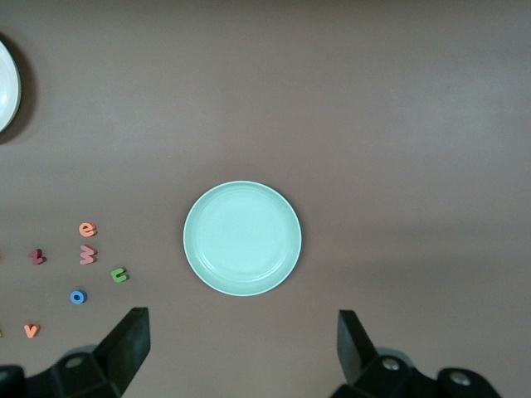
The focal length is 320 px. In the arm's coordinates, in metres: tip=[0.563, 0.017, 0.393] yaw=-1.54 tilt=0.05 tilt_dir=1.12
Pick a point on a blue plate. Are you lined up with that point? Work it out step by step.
Blue plate: at (242, 240)
Spot straight below the gripper: (268, 213)
Gap right in the picture: about -0.044 m
Gap up in the picture: about -0.047 m
Picture right, in the arm's axes = (cos(yaw), sin(yaw)) = (cos(-1.54), sin(-1.54)) = (0.031, -1.000)
Picture up, in the arm's axes = (-sin(yaw), cos(yaw)) = (1.000, 0.031)
Move = gap right * picture right + gap up * picture up = -0.044 * (0.031, -1.000) + (-0.047) * (1.000, 0.031) = (-0.048, 0.043) m
New position = tip + move = (0.563, 0.017) + (-0.048, 0.043) = (0.515, 0.060) m
Distance to move = sqrt((-0.048)^2 + 0.043^2) = 0.064 m
Lined up (within 0.02 m)? 0.064 >= 0.02, so no
